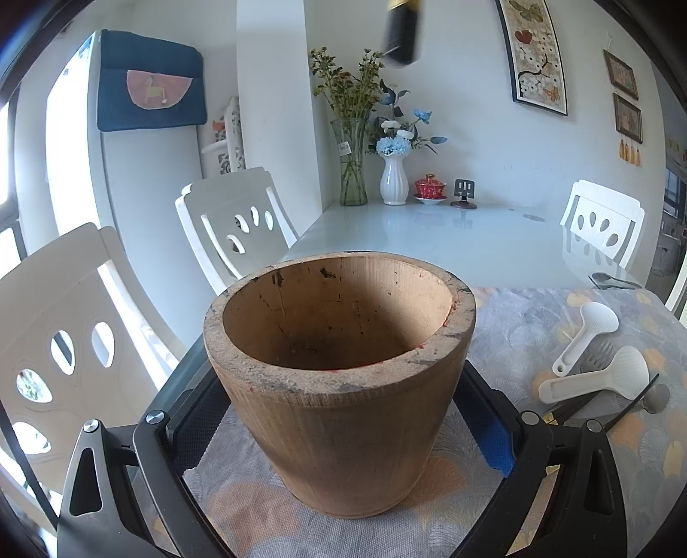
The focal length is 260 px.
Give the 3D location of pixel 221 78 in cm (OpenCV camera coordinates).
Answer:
(-46.9, -82.6, 72.4)

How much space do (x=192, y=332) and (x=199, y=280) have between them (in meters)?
0.216

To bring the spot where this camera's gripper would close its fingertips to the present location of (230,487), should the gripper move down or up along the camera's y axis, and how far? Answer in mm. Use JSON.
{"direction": "down", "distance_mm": 101}

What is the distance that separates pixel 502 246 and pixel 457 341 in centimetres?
53.8

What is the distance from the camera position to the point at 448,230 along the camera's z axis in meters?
0.604

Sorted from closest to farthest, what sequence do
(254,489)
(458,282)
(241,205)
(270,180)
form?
(458,282) < (254,489) < (241,205) < (270,180)

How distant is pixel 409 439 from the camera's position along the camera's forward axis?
0.070 meters

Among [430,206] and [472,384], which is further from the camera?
[430,206]

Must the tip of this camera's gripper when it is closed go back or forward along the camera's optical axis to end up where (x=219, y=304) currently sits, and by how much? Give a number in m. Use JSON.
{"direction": "back", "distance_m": 0.033}

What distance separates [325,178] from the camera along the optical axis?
824 mm

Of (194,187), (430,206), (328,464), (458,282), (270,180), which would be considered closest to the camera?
(328,464)

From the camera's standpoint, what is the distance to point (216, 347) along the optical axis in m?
0.071

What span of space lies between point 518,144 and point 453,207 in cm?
42.2

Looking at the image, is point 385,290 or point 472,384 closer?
point 472,384

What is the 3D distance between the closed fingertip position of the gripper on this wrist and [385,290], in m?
0.040

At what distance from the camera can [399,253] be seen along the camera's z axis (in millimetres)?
478

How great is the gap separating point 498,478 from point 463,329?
0.474 feet

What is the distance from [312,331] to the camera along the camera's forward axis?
5.97 inches

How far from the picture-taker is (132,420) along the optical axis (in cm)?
23.7

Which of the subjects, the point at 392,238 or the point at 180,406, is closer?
the point at 180,406

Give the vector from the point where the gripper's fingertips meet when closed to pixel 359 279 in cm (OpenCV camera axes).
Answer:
(1.0, -3.9, 0.8)

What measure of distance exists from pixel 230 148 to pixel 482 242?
0.940 meters

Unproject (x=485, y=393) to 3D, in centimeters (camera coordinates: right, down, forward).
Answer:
(4.9, 3.6, 7.5)

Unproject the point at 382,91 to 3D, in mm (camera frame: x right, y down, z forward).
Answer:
(152, -699, 746)

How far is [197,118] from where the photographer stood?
2.363 feet

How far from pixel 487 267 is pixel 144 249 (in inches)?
38.82

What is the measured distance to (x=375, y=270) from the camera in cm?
13.2
